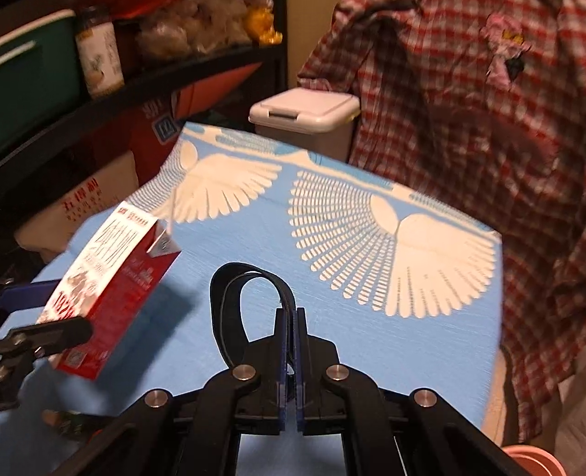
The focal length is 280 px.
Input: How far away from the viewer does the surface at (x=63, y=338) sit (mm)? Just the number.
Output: 107
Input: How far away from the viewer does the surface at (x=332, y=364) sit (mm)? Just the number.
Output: 84
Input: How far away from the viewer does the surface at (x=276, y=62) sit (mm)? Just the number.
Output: 660
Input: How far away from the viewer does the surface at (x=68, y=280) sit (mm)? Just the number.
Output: 145
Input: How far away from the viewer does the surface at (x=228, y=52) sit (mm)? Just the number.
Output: 519
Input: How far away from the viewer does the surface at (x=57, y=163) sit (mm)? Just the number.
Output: 382
